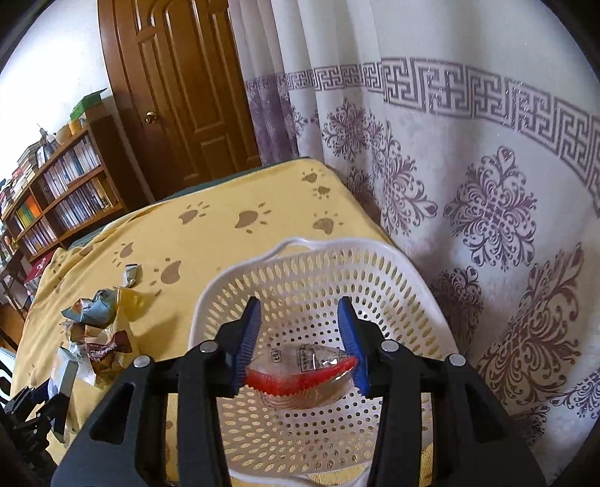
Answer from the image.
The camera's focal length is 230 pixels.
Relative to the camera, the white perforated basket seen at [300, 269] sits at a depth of 19.4 centimetres.
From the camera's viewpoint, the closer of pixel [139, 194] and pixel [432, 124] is pixel [432, 124].
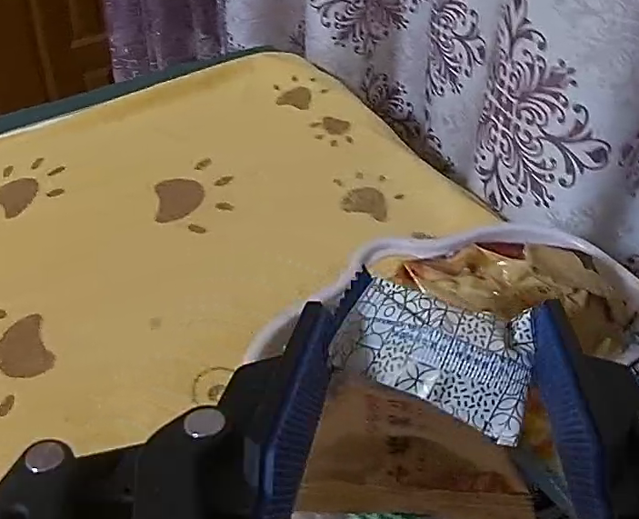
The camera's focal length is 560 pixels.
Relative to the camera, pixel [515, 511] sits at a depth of 13.3 centimetres.
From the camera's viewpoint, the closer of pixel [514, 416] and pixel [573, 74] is pixel [514, 416].
